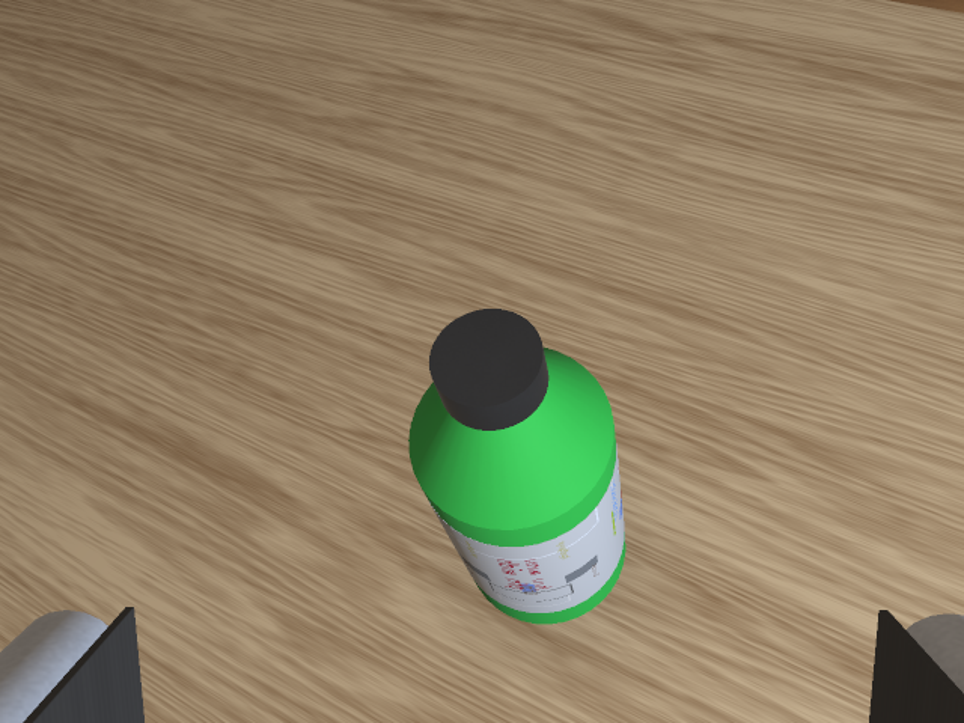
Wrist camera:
The gripper's remaining advance to be level with the bottle is thirteen centimetres.
Measured sideways from the fingers, the position of the surface at <886, 282> is seventeen centimetres to the right.
Depth-wise, along the approach, the surface at <886, 282> lies in front of the fingers by twenty-nine centimetres.
The lateral shift required before the jaws line up with the surface at <318, 586> is seven centimetres to the left.
Along the tool axis, the surface at <32, 411> sits beyond the tool tip by thirty-one centimetres.
Only counting the approach direction, the surface at <318, 586> is forward of the fingertip plane by twenty-three centimetres.
